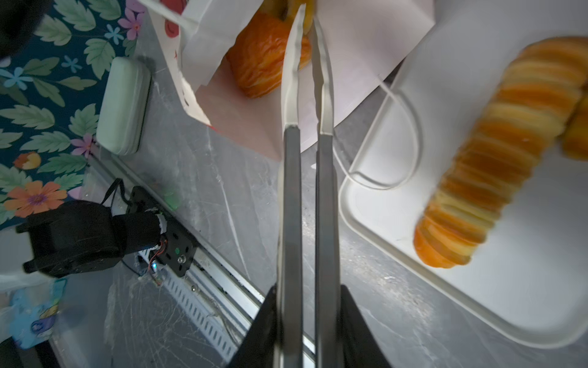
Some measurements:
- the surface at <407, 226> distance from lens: 221 millimetres.
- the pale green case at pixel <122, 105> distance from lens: 389 millimetres.
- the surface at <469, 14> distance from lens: 199 millimetres.
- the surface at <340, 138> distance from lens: 254 millimetres.
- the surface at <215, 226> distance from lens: 342 millimetres.
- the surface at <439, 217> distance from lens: 189 millimetres.
